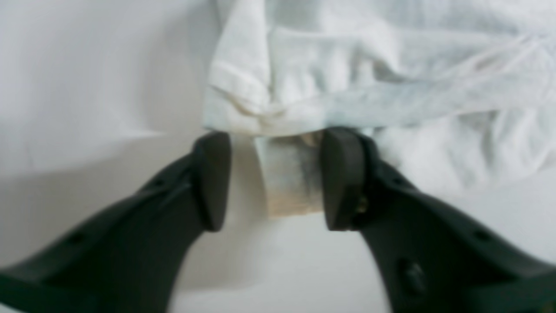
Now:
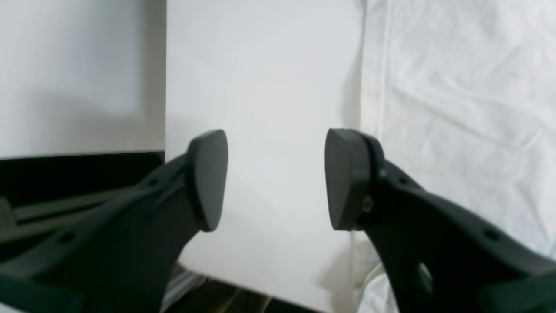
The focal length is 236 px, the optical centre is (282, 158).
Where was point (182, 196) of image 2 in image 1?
on the gripper
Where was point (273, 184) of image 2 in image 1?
out of view
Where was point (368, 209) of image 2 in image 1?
on the gripper
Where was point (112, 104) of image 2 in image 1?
out of view
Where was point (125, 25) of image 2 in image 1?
out of view
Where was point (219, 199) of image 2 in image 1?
on the gripper
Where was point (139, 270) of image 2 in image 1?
on the gripper
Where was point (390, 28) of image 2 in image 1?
out of view
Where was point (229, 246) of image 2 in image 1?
out of view
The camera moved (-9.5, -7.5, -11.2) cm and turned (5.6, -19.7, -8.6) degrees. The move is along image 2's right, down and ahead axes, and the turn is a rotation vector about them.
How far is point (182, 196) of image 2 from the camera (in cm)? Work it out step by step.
Match in image 1: it moves with the camera, so can't triangulate
Depth ≈ 8.3 cm
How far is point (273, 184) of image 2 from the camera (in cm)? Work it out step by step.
Match in image 1: out of view, so can't triangulate
Depth ≈ 27.6 cm
